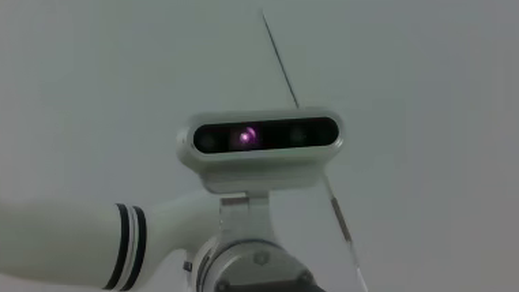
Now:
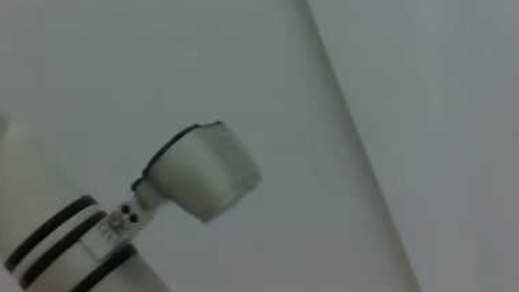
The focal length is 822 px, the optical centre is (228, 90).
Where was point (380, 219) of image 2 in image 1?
out of view
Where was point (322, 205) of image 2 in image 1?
out of view
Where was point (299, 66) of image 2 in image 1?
out of view
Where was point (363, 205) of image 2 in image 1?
out of view
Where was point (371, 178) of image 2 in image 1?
out of view
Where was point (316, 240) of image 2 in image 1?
out of view
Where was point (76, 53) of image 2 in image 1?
out of view
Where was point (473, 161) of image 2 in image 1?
out of view
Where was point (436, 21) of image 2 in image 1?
out of view
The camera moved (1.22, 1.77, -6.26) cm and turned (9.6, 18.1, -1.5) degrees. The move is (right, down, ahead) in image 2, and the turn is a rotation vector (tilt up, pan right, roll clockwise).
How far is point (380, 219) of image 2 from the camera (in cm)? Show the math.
Same point in image 1: out of view, so can't triangulate
Depth ≈ 102.2 cm
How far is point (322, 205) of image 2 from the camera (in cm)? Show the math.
Same point in image 1: out of view, so can't triangulate
Depth ≈ 101.4 cm
